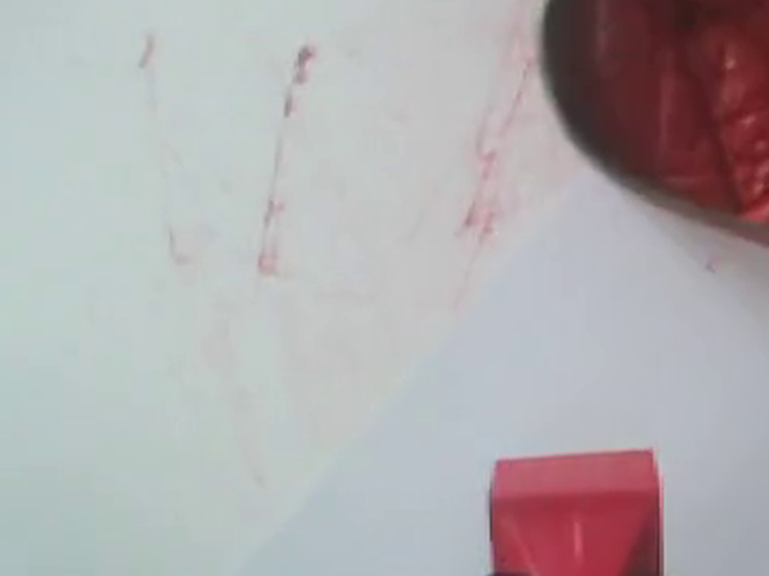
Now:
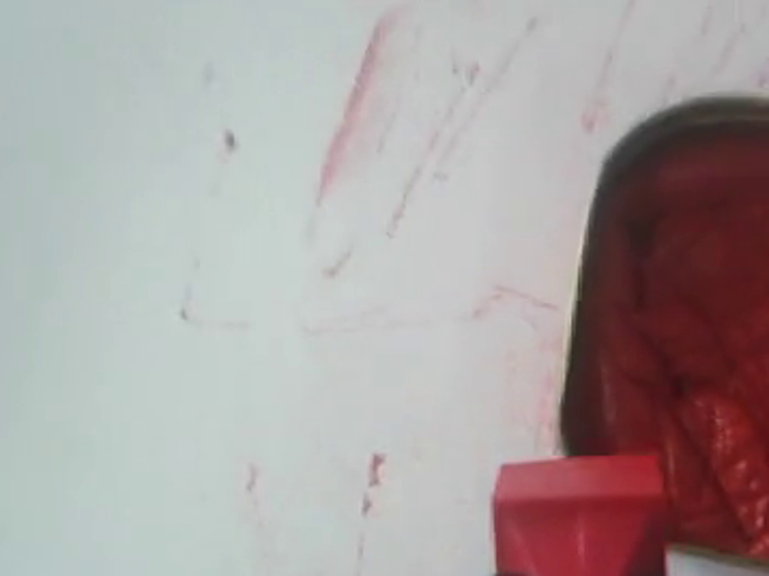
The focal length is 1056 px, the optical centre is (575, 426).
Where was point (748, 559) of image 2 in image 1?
[735, 227]
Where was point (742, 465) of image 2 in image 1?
[749, 120]
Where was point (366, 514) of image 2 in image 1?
[287, 116]
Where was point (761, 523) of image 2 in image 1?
[760, 189]
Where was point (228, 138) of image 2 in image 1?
out of view
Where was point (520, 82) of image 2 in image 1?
out of view
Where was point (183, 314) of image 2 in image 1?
out of view
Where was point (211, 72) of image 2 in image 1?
out of view
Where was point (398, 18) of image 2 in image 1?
out of view
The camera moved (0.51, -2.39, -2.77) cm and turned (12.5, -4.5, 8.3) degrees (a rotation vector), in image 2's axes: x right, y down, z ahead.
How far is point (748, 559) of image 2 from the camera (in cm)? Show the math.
Same point in image 1: (735, 227)
Lens distortion: small
With the camera's turn undone = (735, 227) rotated by (-12.5, 4.5, -8.3) degrees = (803, 431)
Parallax in y = 431 - 559 = -128 px
Pixels from centre = 431 - 426 = 5 px
Depth = (focal length * move down - pixels from centre * move ahead) / parallax = (1056 * (-2.39) - 5 * (-2.77)) / (-128) = (-2523.84 - (-13.85)) / (-128) = -2509.99 / (-128) = 19.6 cm
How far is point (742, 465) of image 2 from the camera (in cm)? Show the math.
Same point in image 1: (749, 120)
Lens distortion: small
With the camera's turn undone = (749, 120) rotated by (-12.5, 4.5, -8.3) degrees = (798, 328)
Parallax in y = 328 - 465 = -137 px
Pixels from centre = 328 - 426 = -98 px
Depth = (focal length * move down - pixels from centre * move ahead) / parallax = (1056 * (-2.39) - (-98) * (-2.77)) / (-137) = (-2523.84 - 271.46) / (-137) = -2795.3 / (-137) = 20.4 cm
